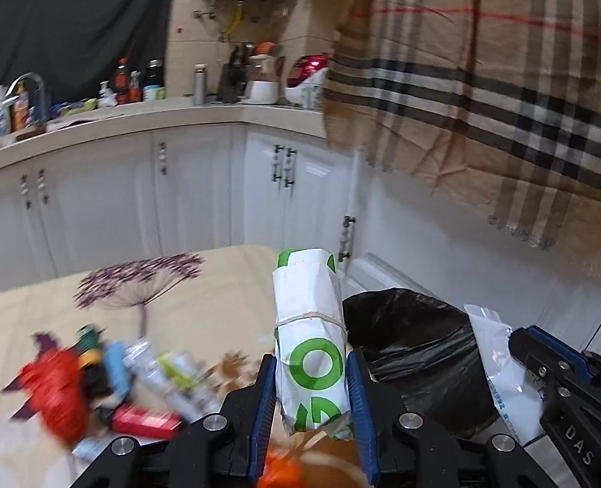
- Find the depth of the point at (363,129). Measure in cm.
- The depth is 56.9 cm.
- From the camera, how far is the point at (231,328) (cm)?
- Roughly 28.0 cm.
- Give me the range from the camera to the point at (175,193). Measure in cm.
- Around 106.7 cm.
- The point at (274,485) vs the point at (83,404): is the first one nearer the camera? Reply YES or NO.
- YES
